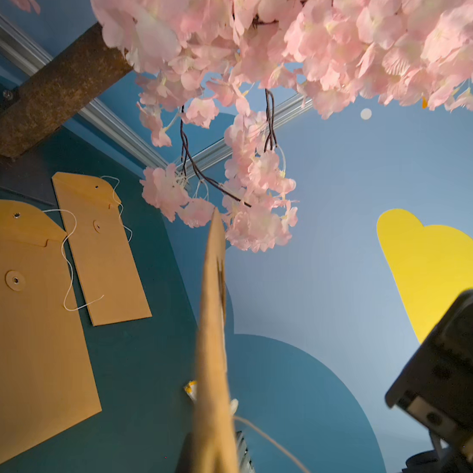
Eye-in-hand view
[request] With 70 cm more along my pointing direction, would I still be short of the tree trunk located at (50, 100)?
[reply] No.
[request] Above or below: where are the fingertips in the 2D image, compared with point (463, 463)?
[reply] Above.
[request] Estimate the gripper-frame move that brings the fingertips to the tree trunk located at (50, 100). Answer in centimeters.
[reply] 17.2 cm left, 10.4 cm up and 31.1 cm forward.
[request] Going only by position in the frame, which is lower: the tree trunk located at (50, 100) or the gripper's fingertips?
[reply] The gripper's fingertips.
